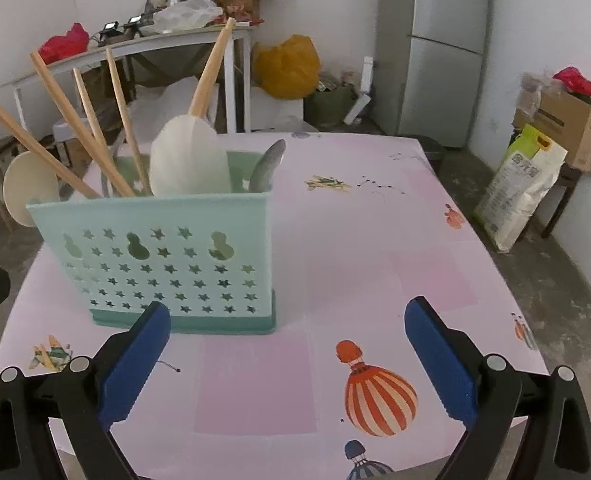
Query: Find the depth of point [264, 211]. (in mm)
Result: Approximately 164 mm
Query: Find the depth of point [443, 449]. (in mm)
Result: Approximately 160 mm
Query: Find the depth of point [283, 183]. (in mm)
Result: Approximately 439 mm
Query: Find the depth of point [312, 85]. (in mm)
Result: Approximately 1625 mm
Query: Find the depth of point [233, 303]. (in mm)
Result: Approximately 221 mm
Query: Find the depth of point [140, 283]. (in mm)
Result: Approximately 199 mm
